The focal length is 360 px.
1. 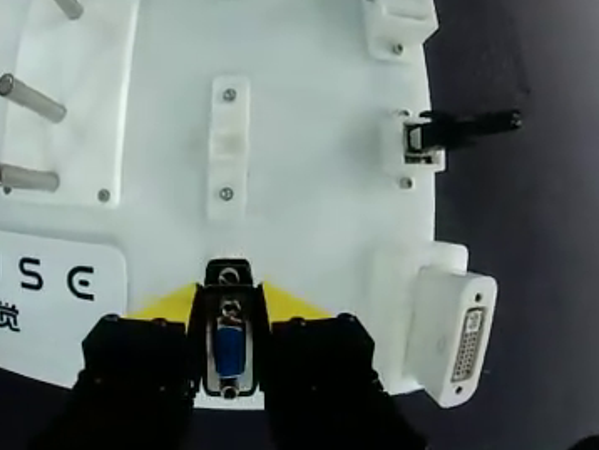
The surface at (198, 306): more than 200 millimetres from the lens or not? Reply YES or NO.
NO.
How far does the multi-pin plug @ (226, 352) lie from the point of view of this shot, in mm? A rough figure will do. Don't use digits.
Ninety-seven millimetres.
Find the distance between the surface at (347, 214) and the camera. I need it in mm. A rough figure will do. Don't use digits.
One hundred fifty-one millimetres.
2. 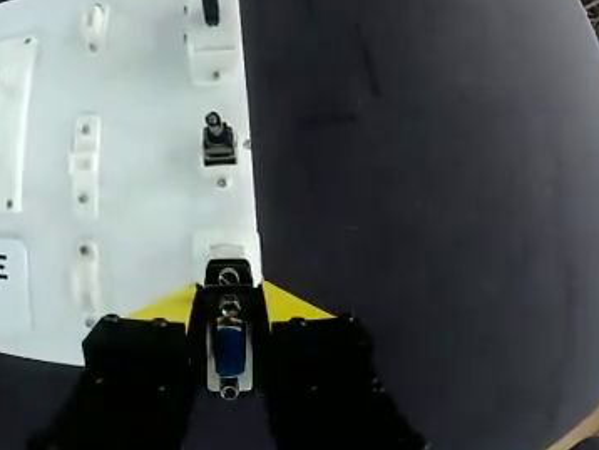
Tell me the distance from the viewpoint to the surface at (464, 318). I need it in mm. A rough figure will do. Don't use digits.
Two hundred twenty-three millimetres.
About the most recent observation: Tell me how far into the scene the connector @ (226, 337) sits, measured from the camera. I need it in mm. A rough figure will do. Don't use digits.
Ninety-four millimetres.
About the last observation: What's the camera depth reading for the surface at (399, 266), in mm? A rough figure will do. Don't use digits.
Two hundred thirteen millimetres.
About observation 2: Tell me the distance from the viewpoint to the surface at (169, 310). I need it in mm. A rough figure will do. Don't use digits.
Eighty-nine millimetres.
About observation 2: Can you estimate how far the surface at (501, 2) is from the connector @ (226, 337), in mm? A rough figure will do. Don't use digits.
Three hundred fifty-one millimetres.
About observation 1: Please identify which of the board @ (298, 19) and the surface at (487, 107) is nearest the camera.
The board @ (298, 19).
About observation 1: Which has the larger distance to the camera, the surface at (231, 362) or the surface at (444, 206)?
The surface at (444, 206).
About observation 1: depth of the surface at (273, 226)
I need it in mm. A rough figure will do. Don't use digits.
One hundred forty-six millimetres.
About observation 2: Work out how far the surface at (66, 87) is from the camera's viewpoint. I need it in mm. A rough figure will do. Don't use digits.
One hundred sixty-eight millimetres.
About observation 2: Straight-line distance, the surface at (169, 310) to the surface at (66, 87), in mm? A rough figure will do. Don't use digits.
One hundred sixty-eight millimetres.
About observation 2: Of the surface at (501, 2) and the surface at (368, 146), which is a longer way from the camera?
The surface at (501, 2).
